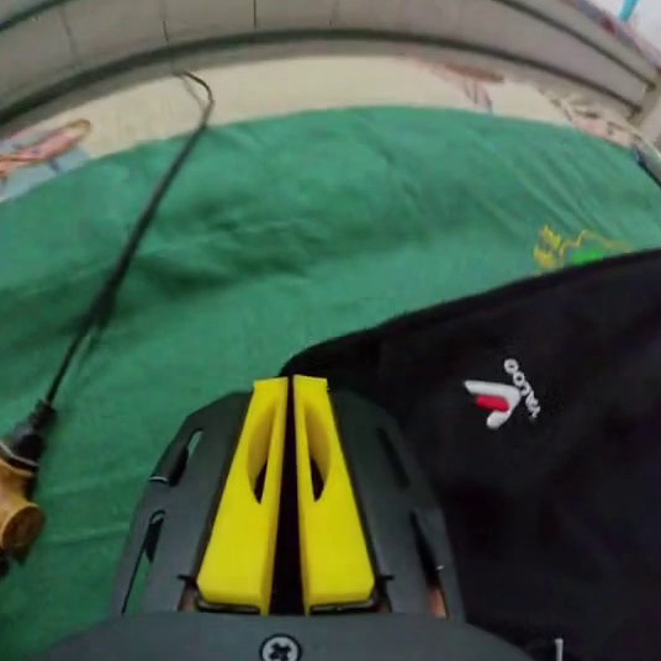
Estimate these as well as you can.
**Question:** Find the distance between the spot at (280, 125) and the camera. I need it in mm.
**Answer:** 324

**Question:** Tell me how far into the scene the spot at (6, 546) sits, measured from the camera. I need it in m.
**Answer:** 0.117

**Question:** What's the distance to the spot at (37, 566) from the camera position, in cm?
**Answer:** 13.1

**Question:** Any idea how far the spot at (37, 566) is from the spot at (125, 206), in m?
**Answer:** 0.273

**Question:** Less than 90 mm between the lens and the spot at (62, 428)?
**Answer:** no

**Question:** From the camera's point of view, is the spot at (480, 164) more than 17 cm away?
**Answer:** yes

